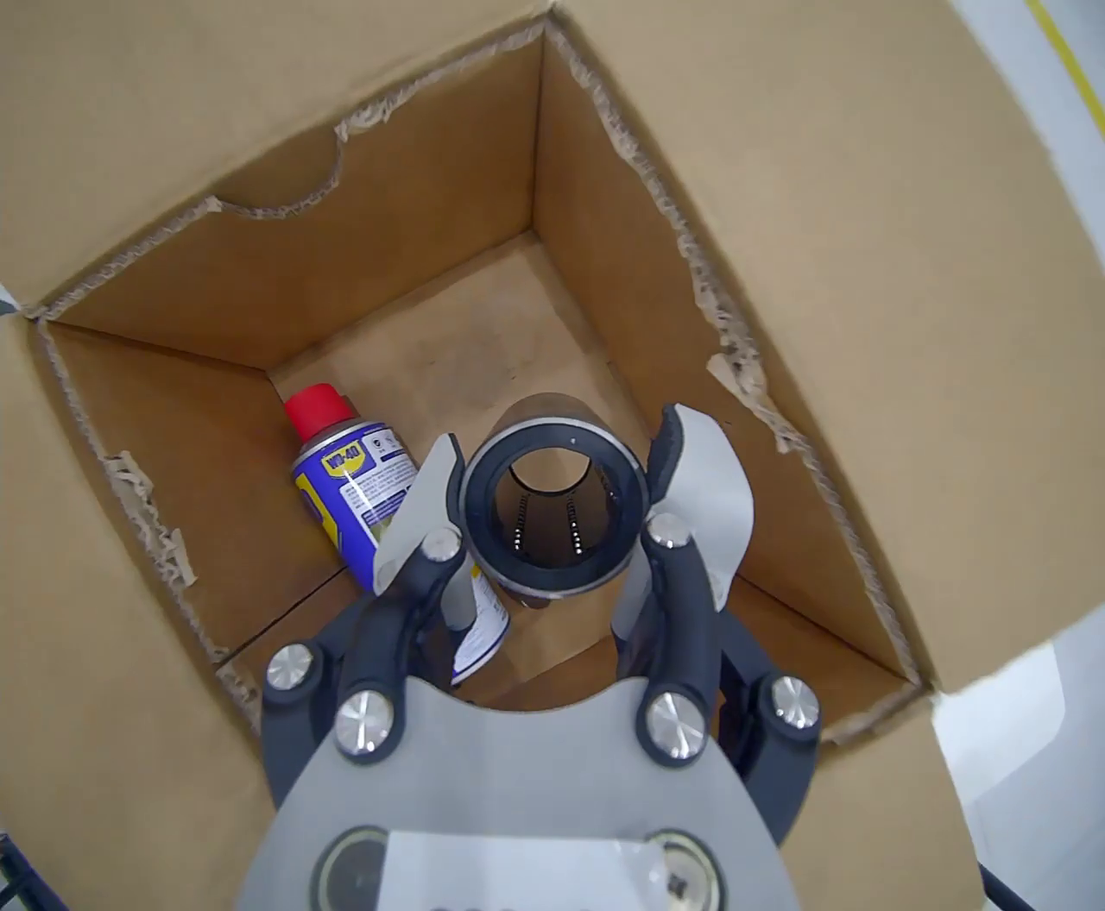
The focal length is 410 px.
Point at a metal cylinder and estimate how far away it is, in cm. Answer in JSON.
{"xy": [554, 473], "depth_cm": 28.8}
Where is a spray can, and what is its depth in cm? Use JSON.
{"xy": [355, 473], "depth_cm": 22.5}
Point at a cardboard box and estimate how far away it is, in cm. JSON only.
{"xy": [804, 226], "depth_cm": 13.7}
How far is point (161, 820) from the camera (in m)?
0.133
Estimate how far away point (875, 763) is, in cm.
14.9
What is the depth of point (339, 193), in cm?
16.8
